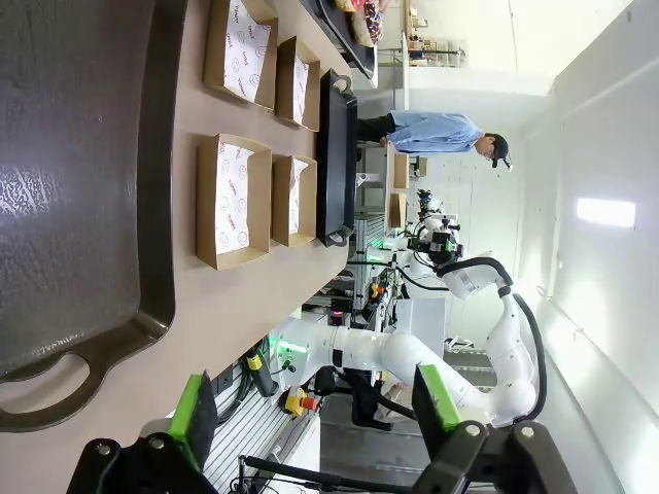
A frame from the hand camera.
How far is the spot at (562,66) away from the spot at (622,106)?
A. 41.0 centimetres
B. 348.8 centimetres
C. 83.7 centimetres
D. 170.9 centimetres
D.
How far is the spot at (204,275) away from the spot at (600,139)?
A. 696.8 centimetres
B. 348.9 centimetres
B.
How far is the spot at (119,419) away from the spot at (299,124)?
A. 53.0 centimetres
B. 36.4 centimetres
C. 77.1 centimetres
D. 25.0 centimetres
A.
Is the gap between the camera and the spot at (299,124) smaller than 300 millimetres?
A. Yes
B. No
B.
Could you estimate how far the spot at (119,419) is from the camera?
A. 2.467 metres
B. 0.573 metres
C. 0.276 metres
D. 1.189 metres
C.
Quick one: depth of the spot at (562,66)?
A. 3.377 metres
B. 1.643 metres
A.
